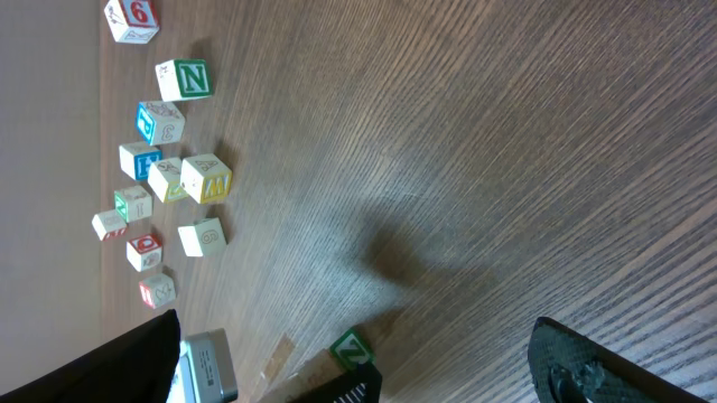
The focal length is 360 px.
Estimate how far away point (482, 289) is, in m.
0.21
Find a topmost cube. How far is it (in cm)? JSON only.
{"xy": [128, 22], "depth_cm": 31.3}
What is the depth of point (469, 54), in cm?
18.0
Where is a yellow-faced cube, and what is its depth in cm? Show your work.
Location: (205, 179)
Endpoints: (180, 178), (231, 178)
Size in the image = 231 − 180 = 51 px
Actual size ≈ 4.3 cm
Distance = focal length × actual size / size in the image = 360 × 4.3 / 51 = 30.4 cm
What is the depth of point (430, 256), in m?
0.23
